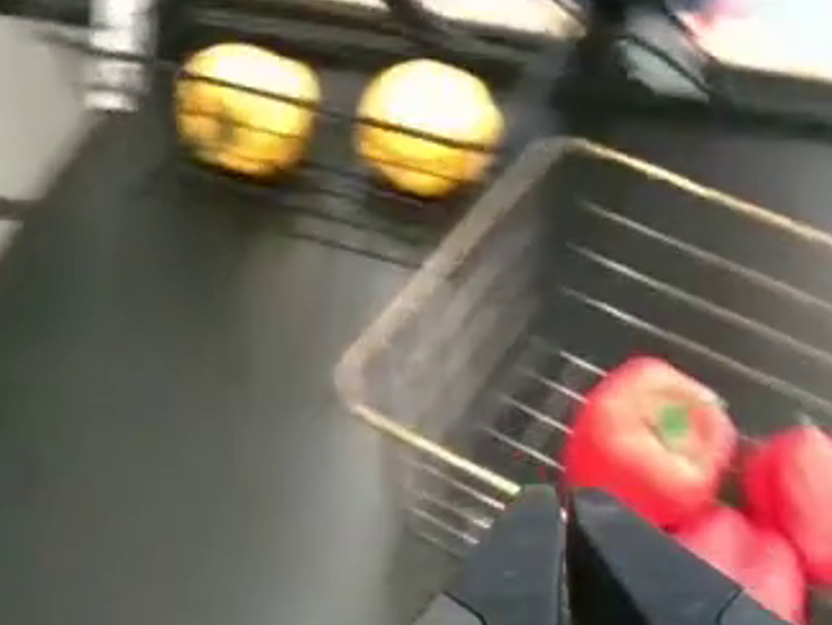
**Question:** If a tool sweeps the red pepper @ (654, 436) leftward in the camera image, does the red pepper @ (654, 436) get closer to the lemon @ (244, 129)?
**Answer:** Yes

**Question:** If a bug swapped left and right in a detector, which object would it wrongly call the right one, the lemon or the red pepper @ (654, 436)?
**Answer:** The lemon

